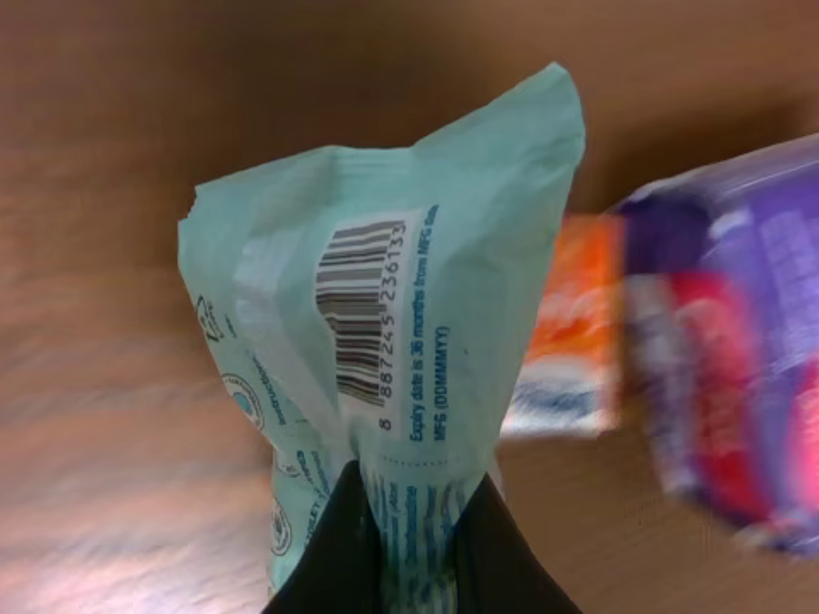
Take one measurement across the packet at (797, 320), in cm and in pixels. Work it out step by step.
Physical span ~ 14.0 cm
Edge pixels: (782, 145), (818, 551)
Span in pixels = sqrt((818 - 782)**2 + (551 - 145)**2) = 408 px
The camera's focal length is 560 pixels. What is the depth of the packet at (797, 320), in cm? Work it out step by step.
Depth = focal length * physical span / span in pixels = 560 * 14.0 / 408 = 19.2 cm
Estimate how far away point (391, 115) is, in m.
0.196
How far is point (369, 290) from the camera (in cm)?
8.1
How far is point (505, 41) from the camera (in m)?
0.214
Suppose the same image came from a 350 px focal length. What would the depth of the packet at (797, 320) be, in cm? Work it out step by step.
Depth = focal length * physical span / span in pixels = 350 * 14.0 / 408 = 12.0 cm
